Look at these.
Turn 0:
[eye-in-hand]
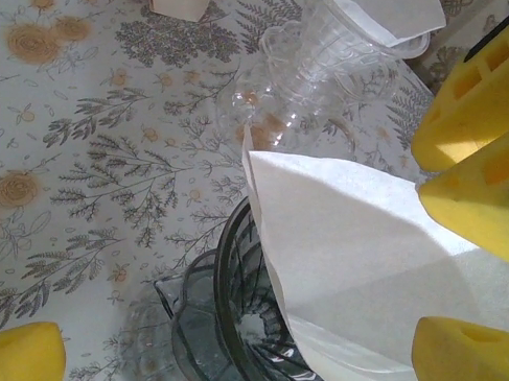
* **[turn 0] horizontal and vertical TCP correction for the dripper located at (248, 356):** right: 0.4cm, down: 3.7cm
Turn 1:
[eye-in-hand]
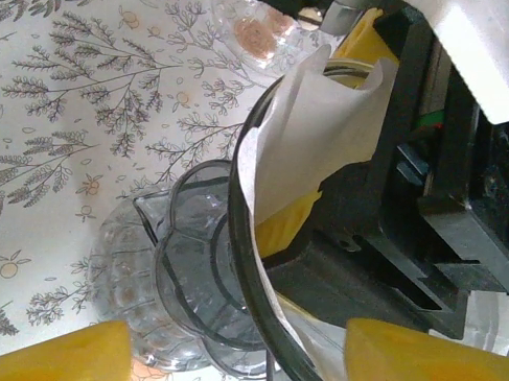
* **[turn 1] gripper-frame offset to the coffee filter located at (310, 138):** right: 2.1cm, up: 3.5cm, forward: 4.0cm
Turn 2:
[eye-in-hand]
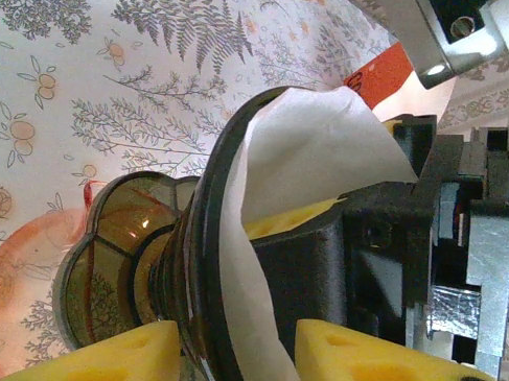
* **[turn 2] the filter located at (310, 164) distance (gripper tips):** 6.1cm
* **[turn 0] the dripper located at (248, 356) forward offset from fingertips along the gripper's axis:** 2.8cm
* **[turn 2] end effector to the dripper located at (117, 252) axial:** 5.4cm
